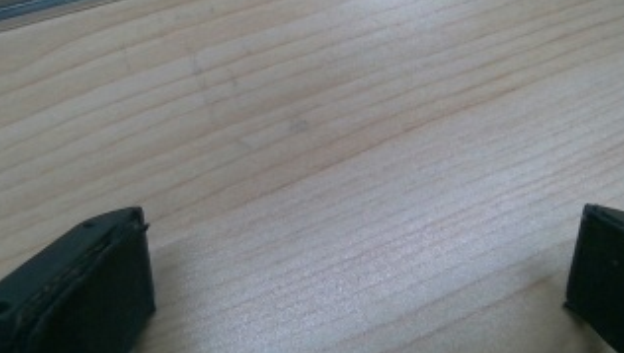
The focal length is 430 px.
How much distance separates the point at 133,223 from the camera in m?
0.08

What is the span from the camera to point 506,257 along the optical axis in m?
0.10

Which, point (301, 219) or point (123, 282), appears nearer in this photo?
point (123, 282)

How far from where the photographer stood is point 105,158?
0.380ft

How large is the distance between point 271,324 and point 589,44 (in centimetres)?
12.6

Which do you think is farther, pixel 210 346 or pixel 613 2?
pixel 613 2

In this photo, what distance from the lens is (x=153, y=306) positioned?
0.10 meters

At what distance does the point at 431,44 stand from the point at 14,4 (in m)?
0.13

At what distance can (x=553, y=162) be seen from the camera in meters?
0.11

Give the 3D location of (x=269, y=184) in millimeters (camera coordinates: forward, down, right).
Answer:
(111, 2, -11)

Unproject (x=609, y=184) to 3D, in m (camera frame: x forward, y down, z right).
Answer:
(0.109, 0.002, 0.076)

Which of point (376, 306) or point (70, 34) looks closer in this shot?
point (376, 306)

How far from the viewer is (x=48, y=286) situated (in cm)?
6.0

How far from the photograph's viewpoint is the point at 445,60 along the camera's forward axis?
130 mm

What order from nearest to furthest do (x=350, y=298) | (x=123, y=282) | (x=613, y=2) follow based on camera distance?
1. (x=123, y=282)
2. (x=350, y=298)
3. (x=613, y=2)

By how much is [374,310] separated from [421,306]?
11 millimetres

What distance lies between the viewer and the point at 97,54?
0.13m

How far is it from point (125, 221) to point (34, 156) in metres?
0.06

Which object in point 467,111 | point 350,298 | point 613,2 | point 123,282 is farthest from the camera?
point 613,2

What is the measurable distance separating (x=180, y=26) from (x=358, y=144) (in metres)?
0.07

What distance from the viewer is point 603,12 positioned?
13.9 centimetres

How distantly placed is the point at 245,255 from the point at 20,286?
0.05 meters

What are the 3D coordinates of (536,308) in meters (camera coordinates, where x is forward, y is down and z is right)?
(0.094, 0.030, 0.050)
